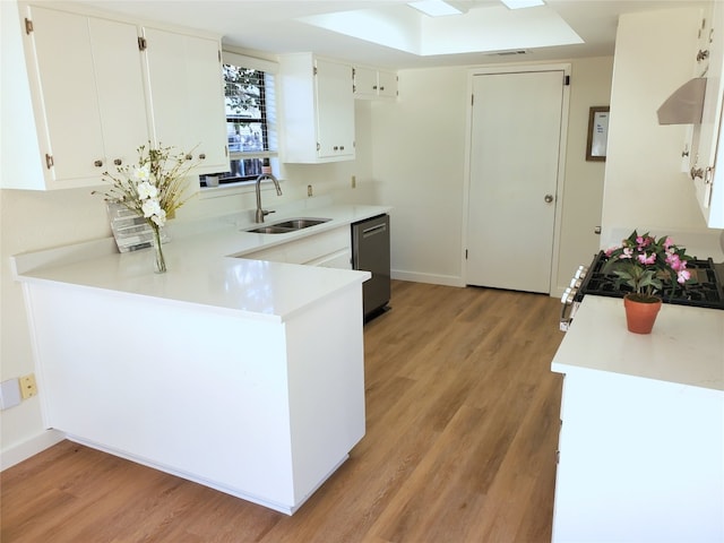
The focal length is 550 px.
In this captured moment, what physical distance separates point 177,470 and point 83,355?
27.4 inches

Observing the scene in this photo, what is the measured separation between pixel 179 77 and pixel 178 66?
57 mm

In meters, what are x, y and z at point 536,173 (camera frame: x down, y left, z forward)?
(-0.89, -1.59, 5.00)

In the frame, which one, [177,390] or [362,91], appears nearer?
[177,390]

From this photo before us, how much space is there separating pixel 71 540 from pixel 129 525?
21 centimetres

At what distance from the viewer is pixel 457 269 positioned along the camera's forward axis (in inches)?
218

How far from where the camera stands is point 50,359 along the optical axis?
8.80ft

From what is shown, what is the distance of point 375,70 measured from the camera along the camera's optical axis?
4.92 metres

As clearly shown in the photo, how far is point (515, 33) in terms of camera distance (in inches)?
159

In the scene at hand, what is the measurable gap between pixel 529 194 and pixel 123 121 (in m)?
3.63

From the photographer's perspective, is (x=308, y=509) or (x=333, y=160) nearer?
(x=308, y=509)

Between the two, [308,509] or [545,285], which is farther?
[545,285]

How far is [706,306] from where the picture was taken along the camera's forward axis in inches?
79.0

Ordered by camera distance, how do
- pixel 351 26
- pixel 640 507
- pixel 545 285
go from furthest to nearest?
pixel 545 285 > pixel 351 26 > pixel 640 507

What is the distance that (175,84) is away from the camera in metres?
2.91

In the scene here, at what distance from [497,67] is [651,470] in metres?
4.16

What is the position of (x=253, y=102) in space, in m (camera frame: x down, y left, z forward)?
(-1.24, 0.79, 4.04)

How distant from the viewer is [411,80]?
210 inches

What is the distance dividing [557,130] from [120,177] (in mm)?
3681

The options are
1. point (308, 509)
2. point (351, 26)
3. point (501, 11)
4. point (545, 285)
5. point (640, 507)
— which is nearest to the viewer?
point (640, 507)

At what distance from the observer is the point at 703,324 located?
186cm

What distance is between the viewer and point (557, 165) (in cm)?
490

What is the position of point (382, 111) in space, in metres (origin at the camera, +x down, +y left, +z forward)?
(-1.62, -0.21, 5.55)
